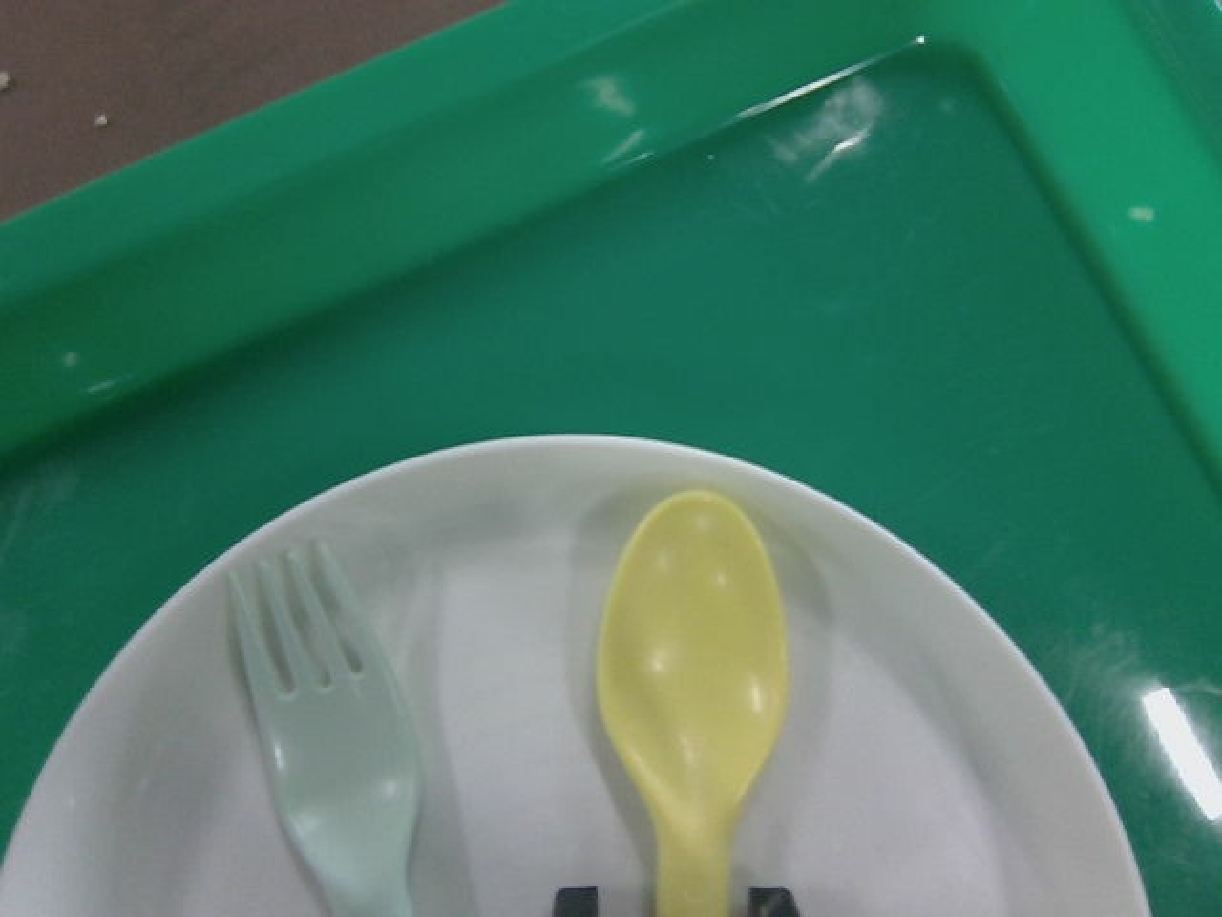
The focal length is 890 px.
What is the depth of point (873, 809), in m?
0.15
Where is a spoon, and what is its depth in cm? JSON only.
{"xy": [690, 658], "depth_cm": 15.1}
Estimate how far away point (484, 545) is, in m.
0.16
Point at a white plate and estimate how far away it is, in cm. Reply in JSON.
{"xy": [955, 767], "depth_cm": 15.3}
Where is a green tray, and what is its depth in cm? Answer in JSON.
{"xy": [575, 251], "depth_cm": 17.7}
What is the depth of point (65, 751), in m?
0.14
